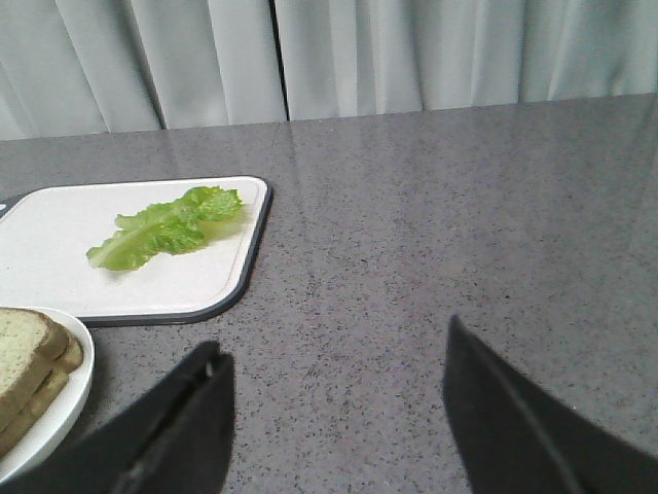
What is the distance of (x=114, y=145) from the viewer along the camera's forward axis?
74.1 centimetres

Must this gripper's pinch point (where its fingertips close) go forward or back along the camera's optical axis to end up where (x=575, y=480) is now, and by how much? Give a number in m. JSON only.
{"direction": "back", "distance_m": 0.055}

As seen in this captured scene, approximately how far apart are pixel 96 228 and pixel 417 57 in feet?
1.551

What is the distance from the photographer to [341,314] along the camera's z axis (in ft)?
1.328

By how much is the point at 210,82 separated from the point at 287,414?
559 mm

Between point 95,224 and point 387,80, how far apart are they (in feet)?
1.408

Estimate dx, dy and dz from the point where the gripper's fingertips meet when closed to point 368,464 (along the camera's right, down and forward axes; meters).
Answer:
(0.022, 0.103, 0.182)

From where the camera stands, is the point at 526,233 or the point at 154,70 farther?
the point at 154,70

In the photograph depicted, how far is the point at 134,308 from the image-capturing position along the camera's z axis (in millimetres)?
427

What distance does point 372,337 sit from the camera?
382mm

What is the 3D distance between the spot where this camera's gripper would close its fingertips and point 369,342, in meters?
0.266

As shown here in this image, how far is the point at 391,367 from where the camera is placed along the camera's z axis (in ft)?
1.168

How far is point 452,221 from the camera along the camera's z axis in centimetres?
49.8

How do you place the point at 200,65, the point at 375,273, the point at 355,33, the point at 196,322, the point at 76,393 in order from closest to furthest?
1. the point at 76,393
2. the point at 196,322
3. the point at 375,273
4. the point at 355,33
5. the point at 200,65

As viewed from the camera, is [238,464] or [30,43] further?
[30,43]

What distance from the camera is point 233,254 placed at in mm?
476

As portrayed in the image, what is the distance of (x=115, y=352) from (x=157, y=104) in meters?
0.485

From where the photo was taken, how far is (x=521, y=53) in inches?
27.18

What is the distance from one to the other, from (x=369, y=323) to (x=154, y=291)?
0.191 meters

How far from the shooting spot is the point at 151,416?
0.082 metres

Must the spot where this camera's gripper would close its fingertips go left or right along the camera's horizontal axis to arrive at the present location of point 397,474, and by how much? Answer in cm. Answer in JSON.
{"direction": "right", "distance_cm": 3.8}

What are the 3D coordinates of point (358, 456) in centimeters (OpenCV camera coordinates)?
(1.9, 13.2, 30.3)

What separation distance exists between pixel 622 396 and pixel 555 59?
0.520 meters

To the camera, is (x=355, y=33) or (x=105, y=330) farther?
(x=355, y=33)

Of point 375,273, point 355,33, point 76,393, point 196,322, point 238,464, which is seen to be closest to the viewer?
point 238,464

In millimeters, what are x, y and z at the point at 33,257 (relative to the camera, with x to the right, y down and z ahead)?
(-289, 22, 505)

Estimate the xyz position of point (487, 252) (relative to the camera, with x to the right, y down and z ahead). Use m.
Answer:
(0.144, 0.016, 0.453)
